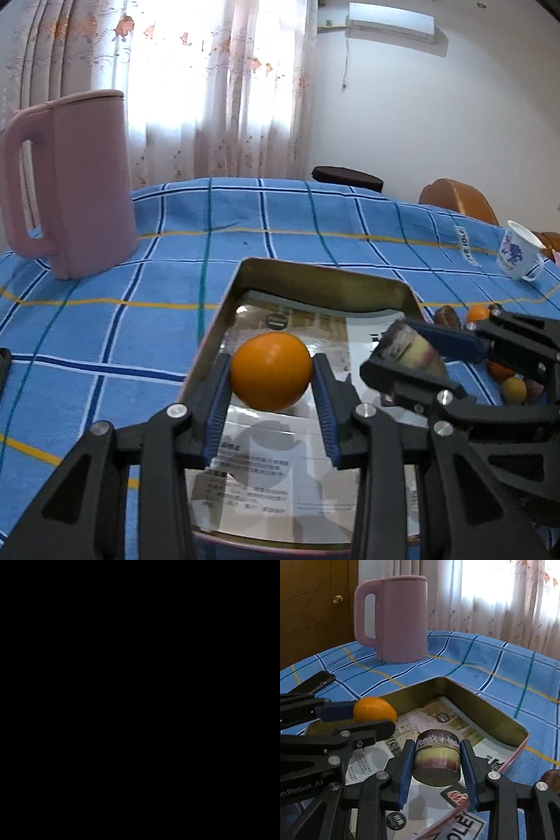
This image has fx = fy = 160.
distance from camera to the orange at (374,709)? 0.14 m
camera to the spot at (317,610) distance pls 0.74 m
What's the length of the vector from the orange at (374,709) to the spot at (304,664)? 0.36 m
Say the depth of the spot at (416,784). 0.14 m
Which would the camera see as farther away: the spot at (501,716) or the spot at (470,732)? the spot at (470,732)
